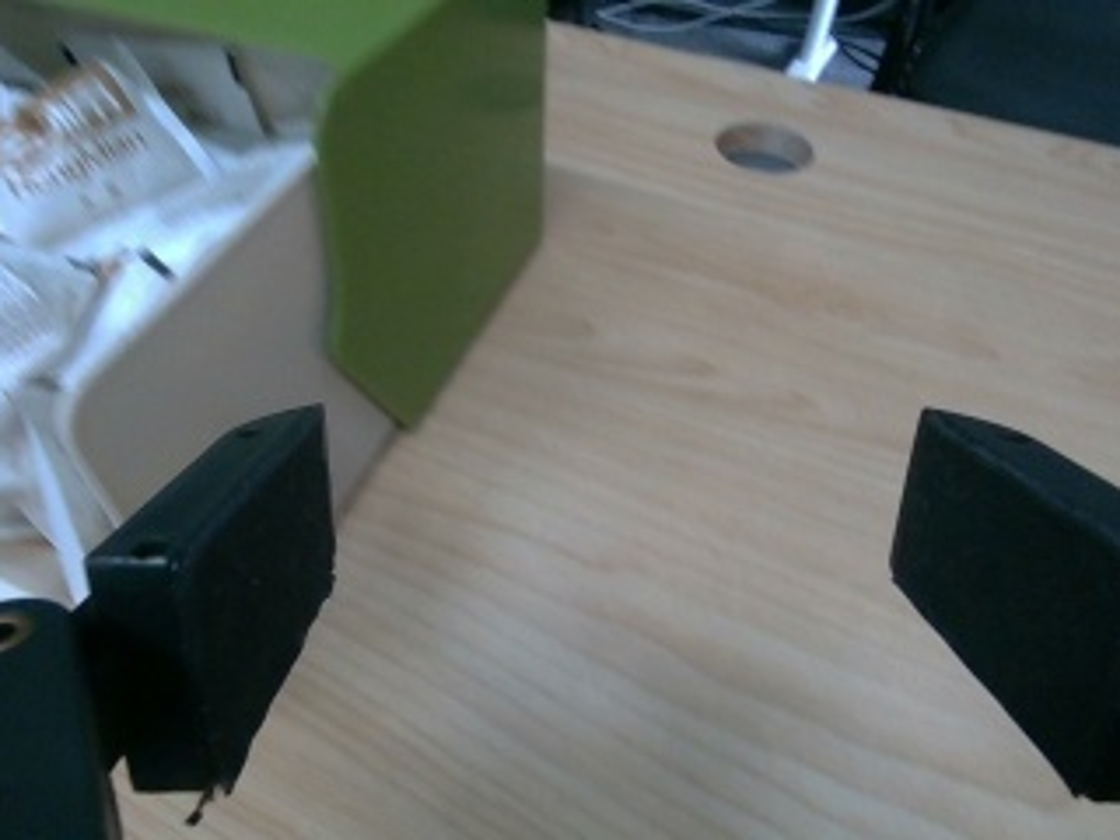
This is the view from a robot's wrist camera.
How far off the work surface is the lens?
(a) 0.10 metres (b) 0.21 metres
(b) 0.21 metres
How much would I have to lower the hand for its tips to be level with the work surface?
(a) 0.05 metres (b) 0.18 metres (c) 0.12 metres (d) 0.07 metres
(c) 0.12 metres
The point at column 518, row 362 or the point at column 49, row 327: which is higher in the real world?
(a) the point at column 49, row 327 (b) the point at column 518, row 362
(a) the point at column 49, row 327
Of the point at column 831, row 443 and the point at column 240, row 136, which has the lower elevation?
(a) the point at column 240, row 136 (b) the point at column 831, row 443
(b) the point at column 831, row 443
